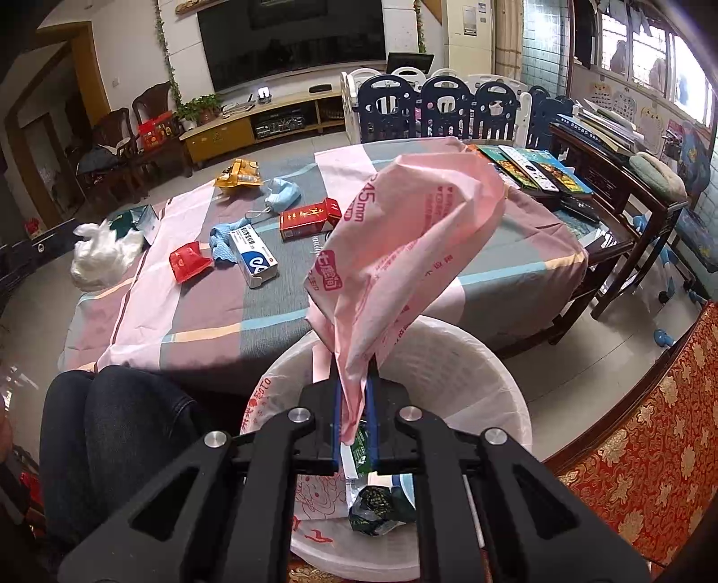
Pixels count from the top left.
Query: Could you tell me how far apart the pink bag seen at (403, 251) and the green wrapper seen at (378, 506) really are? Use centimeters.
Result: Straight line: 27.7 cm.
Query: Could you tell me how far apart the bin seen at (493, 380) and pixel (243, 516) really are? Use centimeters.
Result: Straight line: 27.2 cm.
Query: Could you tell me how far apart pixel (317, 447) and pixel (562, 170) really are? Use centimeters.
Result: Straight line: 77.8 cm.
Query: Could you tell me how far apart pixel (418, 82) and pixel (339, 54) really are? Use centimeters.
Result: Straight line: 80.6 cm.
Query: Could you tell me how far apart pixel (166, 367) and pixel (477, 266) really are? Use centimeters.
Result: Straight line: 43.7 cm.
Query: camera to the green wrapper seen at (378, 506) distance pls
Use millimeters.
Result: Around 226 mm.
